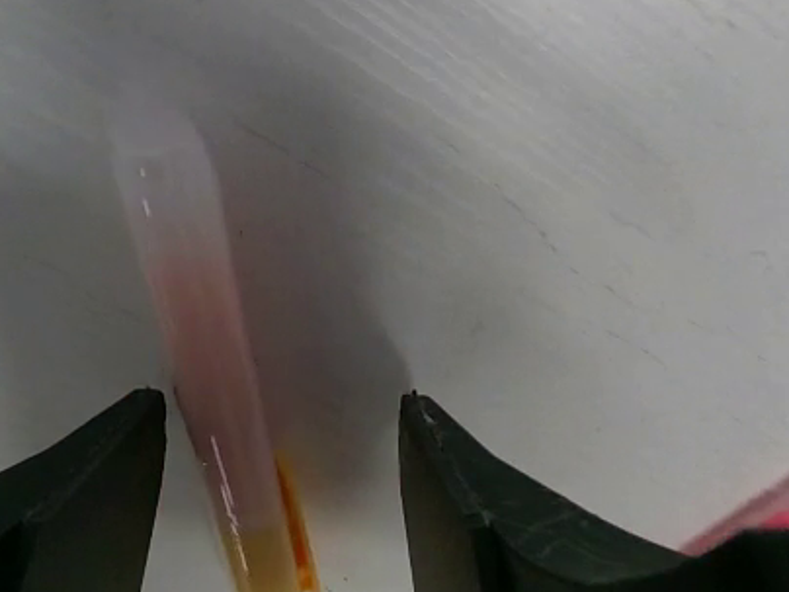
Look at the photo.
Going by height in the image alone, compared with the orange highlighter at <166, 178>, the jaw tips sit lower.
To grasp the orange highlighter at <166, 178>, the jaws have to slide left.
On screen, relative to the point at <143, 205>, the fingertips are lower.
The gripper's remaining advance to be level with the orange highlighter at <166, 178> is 0.02 m.
